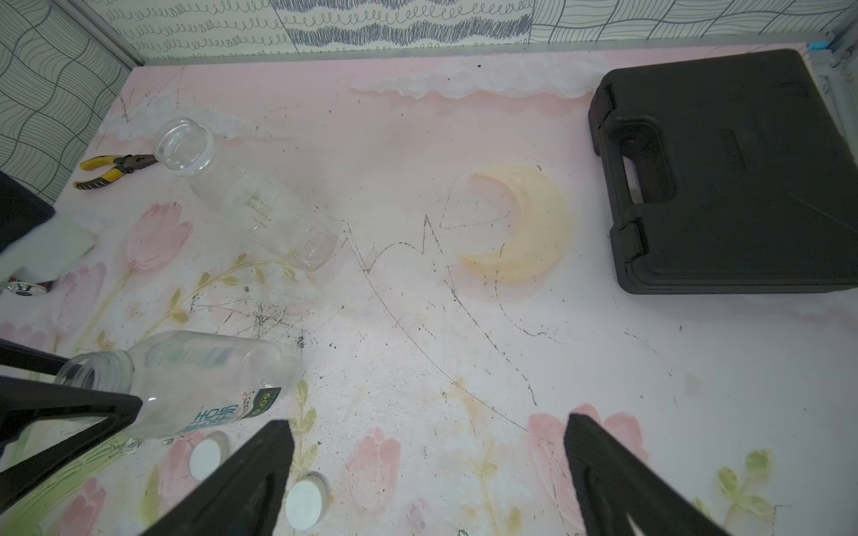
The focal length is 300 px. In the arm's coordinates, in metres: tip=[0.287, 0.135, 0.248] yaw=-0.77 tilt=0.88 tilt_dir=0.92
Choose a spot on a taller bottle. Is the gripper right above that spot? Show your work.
Taller bottle: at (246, 194)
Where the gripper would land: (460, 410)
Offset right in the picture ≈ -0.171 m
Offset up in the picture ≈ 0.161 m
Picture right, in the arm's axes = (cos(yaw), sin(yaw)) = (cos(-0.77), sin(-0.77)) = (0.718, -0.696)
Picture up, in the arm's axes = (-sin(yaw), cos(yaw)) = (0.696, 0.718)
Move = offset right × picture right + offset up × picture up = -0.171 × (0.718, -0.696) + 0.161 × (0.696, 0.718) = (-0.011, 0.235) m
New position = tip + move = (0.287, 0.135) + (-0.011, 0.235) = (0.276, 0.370) m
Distance to move = √((-0.011)² + 0.235²) = 0.235 m
Lined up (within 0.02 m)? 0.235 ≥ 0.02, so no
